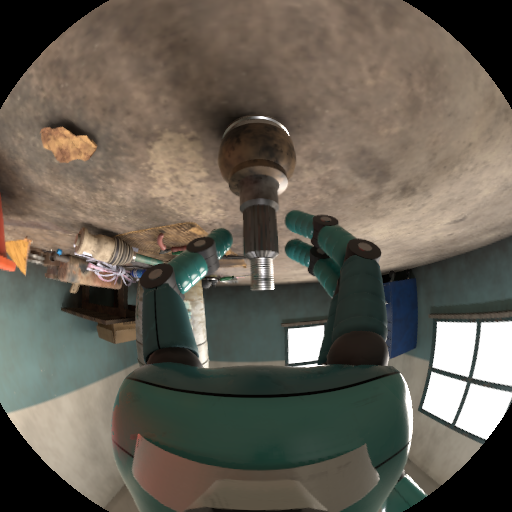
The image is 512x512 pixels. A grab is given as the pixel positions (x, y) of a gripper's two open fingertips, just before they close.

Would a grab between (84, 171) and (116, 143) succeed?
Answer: No

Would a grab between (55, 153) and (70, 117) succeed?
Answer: Yes

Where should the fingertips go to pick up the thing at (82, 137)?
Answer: [[43, 150], [50, 112]]

